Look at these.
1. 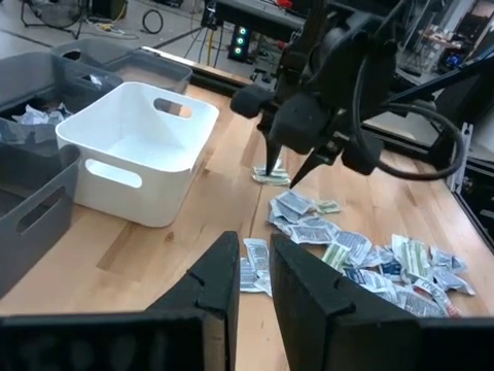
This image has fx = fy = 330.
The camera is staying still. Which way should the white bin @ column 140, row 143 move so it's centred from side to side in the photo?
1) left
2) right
2
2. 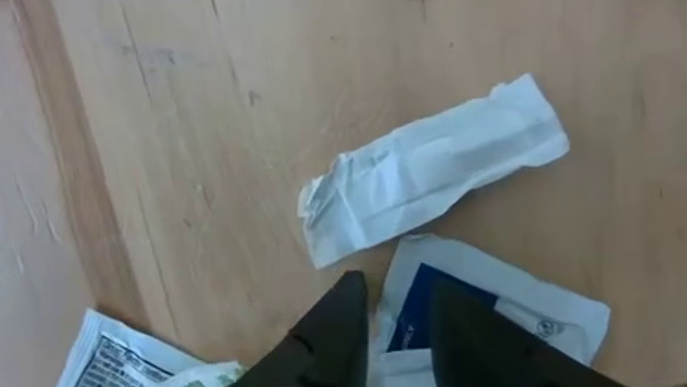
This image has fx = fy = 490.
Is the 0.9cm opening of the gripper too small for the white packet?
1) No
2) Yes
2
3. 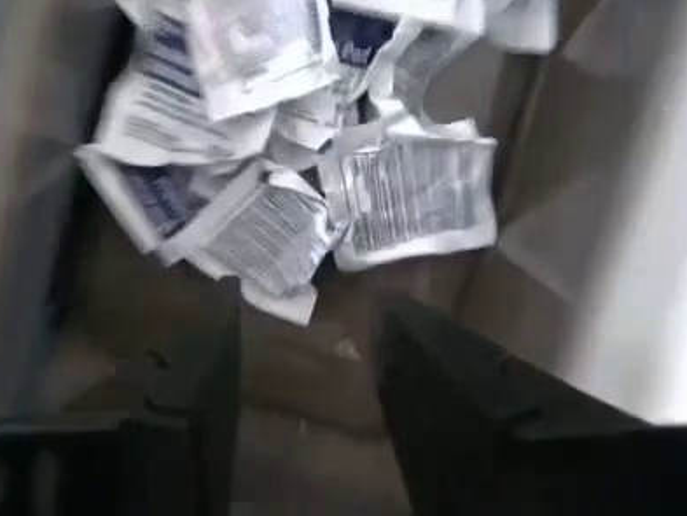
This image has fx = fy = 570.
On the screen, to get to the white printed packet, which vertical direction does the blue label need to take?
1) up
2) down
2
